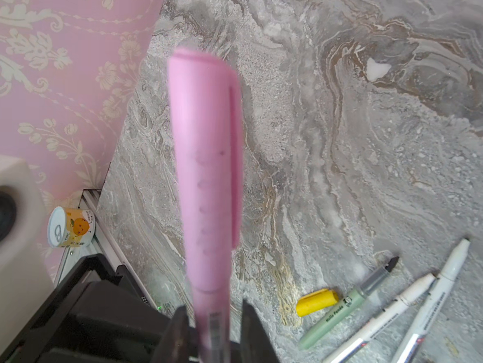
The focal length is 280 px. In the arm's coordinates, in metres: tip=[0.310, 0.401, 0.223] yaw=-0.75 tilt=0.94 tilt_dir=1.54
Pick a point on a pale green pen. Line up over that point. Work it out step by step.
Pale green pen: pixel (345, 307)
Where the gripper would land: (364, 257)
Gap right in the picture ≈ -0.016 m
Gap up in the picture ≈ -0.040 m
Picture right, in the arm's axes = (cos(yaw), sin(yaw)) = (cos(-0.75), sin(-0.75)) = (0.732, -0.682)
Picture up, in the arm's axes = (-sin(yaw), cos(yaw)) = (0.682, 0.732)
Move = gap right × picture right + gap up × picture up = -0.016 × (0.732, -0.682) + (-0.040) × (0.682, 0.732) = (-0.039, -0.018) m
Goal = tip + move = (0.310, 0.401) + (-0.039, -0.018) = (0.271, 0.383) m
Distance to move = √((-0.039)² + (-0.018)²) = 0.043 m
Lined up already (within 0.02 m)? 0.043 ≥ 0.02, so no
